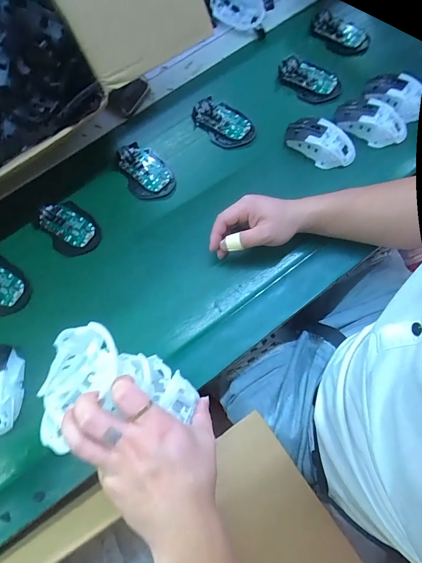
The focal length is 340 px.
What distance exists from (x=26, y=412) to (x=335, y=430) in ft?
1.338

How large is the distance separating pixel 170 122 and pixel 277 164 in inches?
8.08

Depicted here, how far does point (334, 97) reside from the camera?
0.576m

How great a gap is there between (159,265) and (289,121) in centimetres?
31.9

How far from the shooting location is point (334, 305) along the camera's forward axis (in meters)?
0.586

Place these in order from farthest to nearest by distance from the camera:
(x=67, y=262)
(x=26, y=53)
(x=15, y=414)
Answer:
1. (x=67, y=262)
2. (x=15, y=414)
3. (x=26, y=53)

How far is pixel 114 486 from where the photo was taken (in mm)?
274

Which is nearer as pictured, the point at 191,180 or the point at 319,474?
the point at 319,474

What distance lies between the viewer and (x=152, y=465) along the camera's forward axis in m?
0.271

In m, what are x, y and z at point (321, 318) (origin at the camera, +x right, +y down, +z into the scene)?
(0.194, 0.065, 0.589)

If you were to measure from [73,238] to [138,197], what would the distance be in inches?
4.78

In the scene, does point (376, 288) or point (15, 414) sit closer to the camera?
point (15, 414)

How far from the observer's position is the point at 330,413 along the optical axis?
422mm

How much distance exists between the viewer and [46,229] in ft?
1.782

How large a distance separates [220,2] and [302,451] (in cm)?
78.4

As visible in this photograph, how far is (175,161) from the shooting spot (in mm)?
560

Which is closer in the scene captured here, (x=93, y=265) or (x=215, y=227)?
(x=215, y=227)

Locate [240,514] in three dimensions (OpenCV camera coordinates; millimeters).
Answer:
(34, 268, 387)

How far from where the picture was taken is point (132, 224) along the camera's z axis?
534mm

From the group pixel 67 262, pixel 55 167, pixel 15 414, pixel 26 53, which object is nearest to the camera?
pixel 26 53

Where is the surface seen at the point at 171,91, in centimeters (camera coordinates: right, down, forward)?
(-7.2, -34.7, 61.6)

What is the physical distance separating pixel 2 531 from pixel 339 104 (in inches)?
30.76

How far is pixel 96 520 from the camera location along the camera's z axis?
1.239 feet
